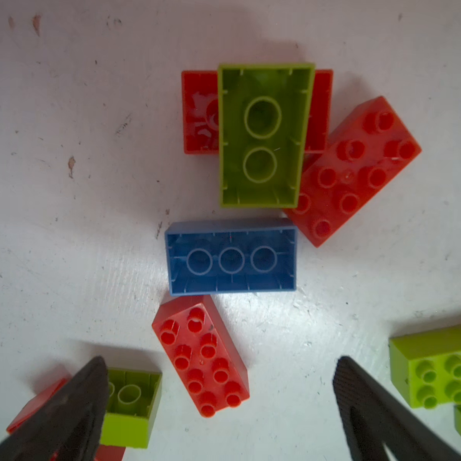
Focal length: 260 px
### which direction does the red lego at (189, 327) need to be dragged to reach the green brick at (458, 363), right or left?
right

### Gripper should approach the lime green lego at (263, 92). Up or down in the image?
up

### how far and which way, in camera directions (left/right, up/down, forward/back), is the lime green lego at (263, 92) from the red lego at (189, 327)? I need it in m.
0.032 m right, 0.094 m up, 0.047 m back

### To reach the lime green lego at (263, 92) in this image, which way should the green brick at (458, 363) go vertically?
up

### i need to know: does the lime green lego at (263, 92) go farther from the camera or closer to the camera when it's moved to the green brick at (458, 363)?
farther

